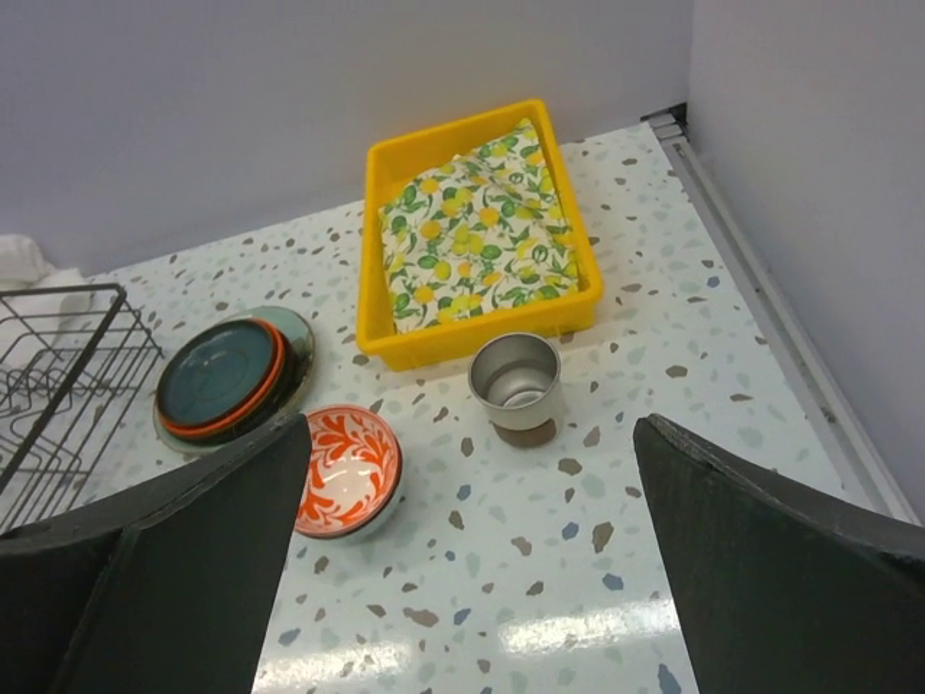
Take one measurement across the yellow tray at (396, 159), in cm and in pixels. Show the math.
Physical span ~ 24.3 cm
Edge pixels: (362, 259), (578, 209)
Span in the image = sqrt((578 - 362)**2 + (259 - 209)**2) = 222 px
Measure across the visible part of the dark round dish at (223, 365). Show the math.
Physical span ~ 13.9 cm
Edge pixels: (167, 420), (263, 325)
Span in the image = sqrt((263 - 167)**2 + (420 - 325)**2) = 135 px
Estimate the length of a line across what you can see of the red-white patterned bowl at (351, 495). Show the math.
Physical span ~ 11.1 cm
Edge pixels: (345, 535), (359, 407)
Span in the image = sqrt((359 - 345)**2 + (535 - 407)**2) = 129 px
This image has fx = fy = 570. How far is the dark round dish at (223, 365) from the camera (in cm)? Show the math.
Depth = focal length * physical span / span in the image = 570 * 13.9 / 135 = 58.7 cm
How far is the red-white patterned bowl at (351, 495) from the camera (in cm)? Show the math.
Depth = focal length * physical span / span in the image = 570 * 11.1 / 129 = 49.0 cm
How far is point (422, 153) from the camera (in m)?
0.79
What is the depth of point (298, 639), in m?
0.47
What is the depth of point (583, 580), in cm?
43.9
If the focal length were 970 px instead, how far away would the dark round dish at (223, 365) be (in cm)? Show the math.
Depth = focal length * physical span / span in the image = 970 * 13.9 / 135 = 99.9 cm
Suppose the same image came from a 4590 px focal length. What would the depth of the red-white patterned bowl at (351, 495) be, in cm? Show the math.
Depth = focal length * physical span / span in the image = 4590 * 11.1 / 129 = 395.0 cm
